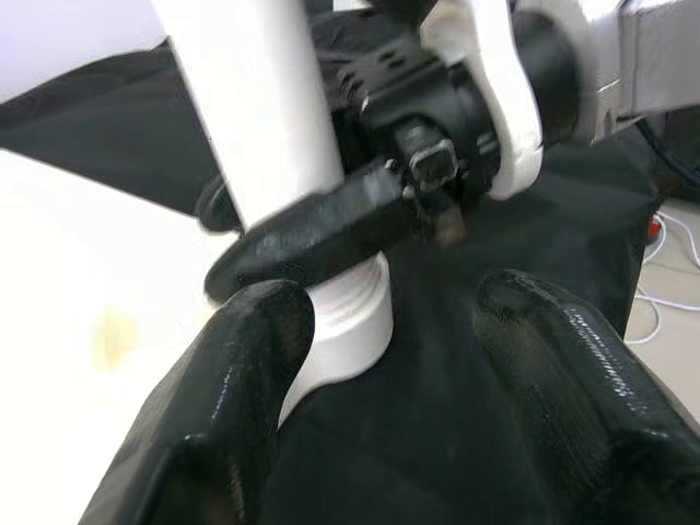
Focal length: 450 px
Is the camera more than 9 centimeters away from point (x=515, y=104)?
Yes
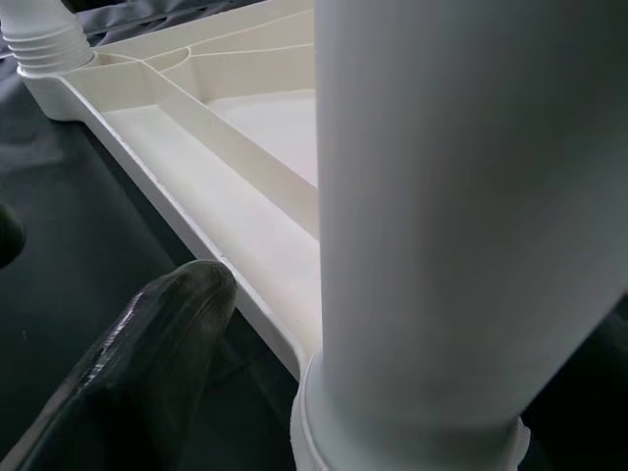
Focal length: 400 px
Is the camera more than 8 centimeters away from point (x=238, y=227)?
Yes
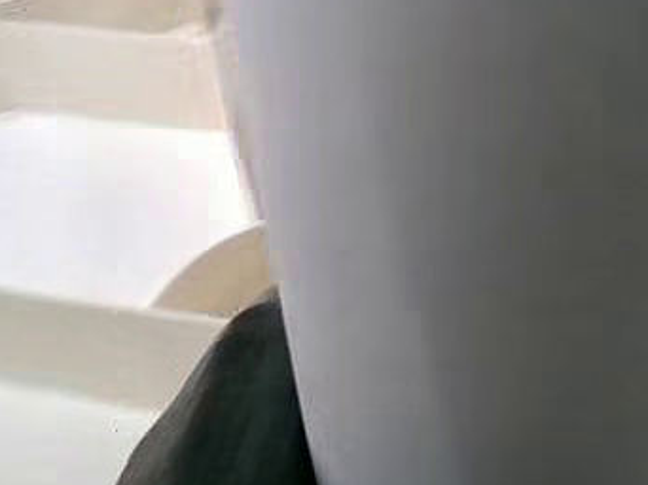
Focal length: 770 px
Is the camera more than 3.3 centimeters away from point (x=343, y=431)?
Yes
